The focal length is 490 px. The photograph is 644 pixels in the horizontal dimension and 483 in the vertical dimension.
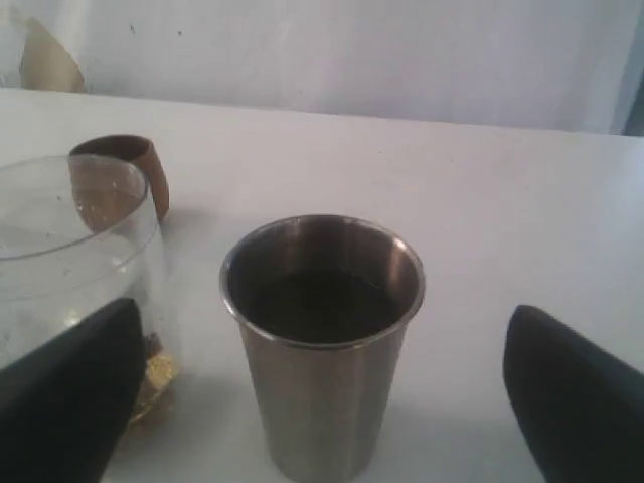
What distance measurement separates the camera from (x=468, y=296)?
381mm

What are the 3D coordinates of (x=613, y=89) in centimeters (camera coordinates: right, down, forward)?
(37.1, -16.6, 63.4)

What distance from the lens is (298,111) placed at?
734 millimetres

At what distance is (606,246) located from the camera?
0.436m

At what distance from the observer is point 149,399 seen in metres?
0.260

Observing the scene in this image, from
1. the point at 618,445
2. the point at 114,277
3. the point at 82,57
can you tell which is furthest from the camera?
the point at 82,57

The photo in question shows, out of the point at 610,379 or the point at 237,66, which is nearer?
the point at 610,379

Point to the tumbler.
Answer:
[322,342]

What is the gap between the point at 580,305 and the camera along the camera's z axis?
0.373m

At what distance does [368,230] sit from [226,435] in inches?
5.68

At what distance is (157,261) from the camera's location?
0.234 metres

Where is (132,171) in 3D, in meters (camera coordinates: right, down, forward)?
(-0.090, -0.023, 0.238)

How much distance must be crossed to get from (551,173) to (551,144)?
79mm

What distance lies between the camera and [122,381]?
10.8 cm

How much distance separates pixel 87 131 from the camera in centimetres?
64.3

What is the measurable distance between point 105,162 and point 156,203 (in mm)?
189

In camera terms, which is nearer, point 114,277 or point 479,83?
point 114,277
